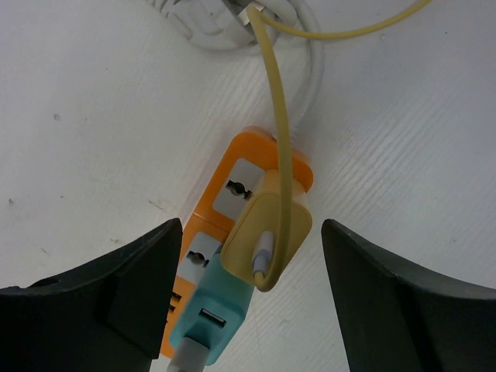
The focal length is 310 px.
Still short of the orange power strip after the jaws advance 1.6 centimeters straight ahead? Write 1 for yes and 0 for no. 1
In a straight line, how far is the yellow plug at pixel (259, 218) from the fingertips in cm? It's 3.1 centimeters.
Could you tell me how far to the left or right the orange power strip is from the fingers in cm? About 0.1 centimeters to the right, I think.
How far to the side of the end effector does the teal USB plug at pixel (214, 313) lie in cm? Approximately 1.5 centimeters to the left.
